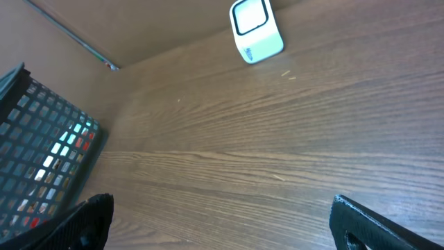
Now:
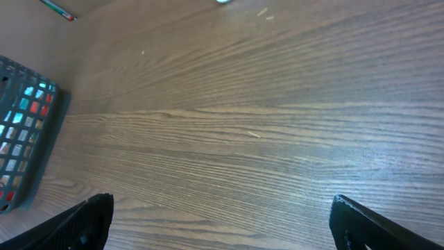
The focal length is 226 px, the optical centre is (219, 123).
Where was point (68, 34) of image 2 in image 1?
[111, 81]
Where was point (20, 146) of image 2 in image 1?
[61, 176]
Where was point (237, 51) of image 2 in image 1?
[263, 104]
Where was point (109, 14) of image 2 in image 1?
[149, 67]
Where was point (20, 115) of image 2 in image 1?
[67, 149]
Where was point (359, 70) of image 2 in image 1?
[372, 126]
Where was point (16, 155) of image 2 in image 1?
[57, 184]
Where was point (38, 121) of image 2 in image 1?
[79, 155]
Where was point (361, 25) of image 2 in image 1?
[371, 88]
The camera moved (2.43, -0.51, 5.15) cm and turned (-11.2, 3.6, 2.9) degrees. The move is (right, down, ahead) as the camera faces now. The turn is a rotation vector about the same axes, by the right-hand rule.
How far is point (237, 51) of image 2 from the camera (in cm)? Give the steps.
Same point in image 1: (263, 104)
Lens distortion: small
Corrected for the turn = (263, 104) rotated by (11.2, -3.6, -2.9) degrees = (248, 57)
Disparity in x = 248 - 237 = 11 px
Pixels from centre = 248 - 219 = 29 px
Depth = (focal length * move right - pixels from centre * move ahead) / disparity = (226 * 2.43 - 29 * 5.15) / 11 = (549.18 - 149.35) / 11 = 399.83 / 11 = 36.3 cm
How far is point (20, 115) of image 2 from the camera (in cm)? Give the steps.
Same point in image 1: (67, 149)
Lens distortion: small
Corrected for the turn = (67, 149) rotated by (11.2, -3.6, -2.9) degrees = (47, 113)
Disparity in x = 47 - 20 = 27 px
Pixels from centre = 47 - 219 = -172 px
Depth = (focal length * move right - pixels from centre * move ahead) / disparity = (226 * 2.43 - (-172) * 5.15) / 27 = (549.18 - (-885.8)) / 27 = 1434.98 / 27 = 53.1 cm
